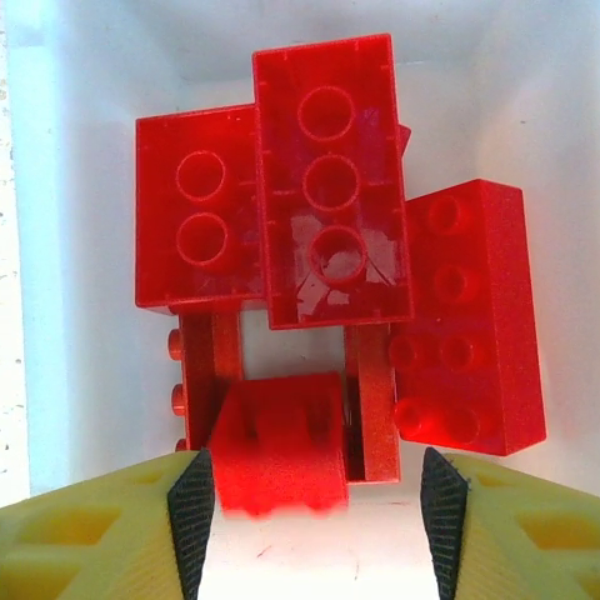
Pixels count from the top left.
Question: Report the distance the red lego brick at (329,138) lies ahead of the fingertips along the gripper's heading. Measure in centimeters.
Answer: 4.1

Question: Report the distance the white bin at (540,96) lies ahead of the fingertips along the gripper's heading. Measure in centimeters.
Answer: 5.4

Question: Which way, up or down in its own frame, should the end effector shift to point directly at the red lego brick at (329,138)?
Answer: up

